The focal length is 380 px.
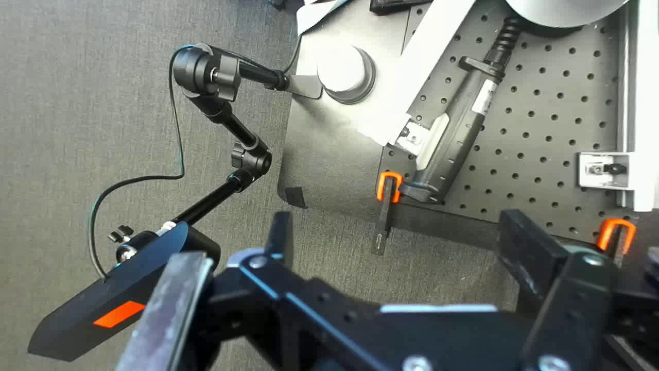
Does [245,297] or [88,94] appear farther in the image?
[88,94]

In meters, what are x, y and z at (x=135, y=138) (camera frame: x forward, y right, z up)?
(1.512, -0.777, 0.191)

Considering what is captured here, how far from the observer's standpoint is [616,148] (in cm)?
43.2

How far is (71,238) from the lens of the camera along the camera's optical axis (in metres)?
1.66

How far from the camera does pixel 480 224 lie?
48.5 centimetres

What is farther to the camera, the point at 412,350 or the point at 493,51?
the point at 493,51

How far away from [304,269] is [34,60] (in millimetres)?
1432

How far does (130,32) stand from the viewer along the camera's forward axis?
1462 millimetres

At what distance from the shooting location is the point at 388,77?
19.38 inches

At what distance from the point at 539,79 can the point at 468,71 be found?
3.17 inches

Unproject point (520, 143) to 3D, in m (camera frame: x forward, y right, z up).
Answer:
(0.457, 0.231, 0.052)

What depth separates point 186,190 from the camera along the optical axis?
4.843 ft

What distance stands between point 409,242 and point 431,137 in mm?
880

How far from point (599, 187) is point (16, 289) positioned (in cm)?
228.3

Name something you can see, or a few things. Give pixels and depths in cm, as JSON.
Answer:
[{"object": "base table", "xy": [540, 113], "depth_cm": 44.8}]

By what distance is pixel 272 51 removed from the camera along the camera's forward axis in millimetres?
1330

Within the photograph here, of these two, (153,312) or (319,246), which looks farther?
(319,246)

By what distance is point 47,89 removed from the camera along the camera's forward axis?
1592mm
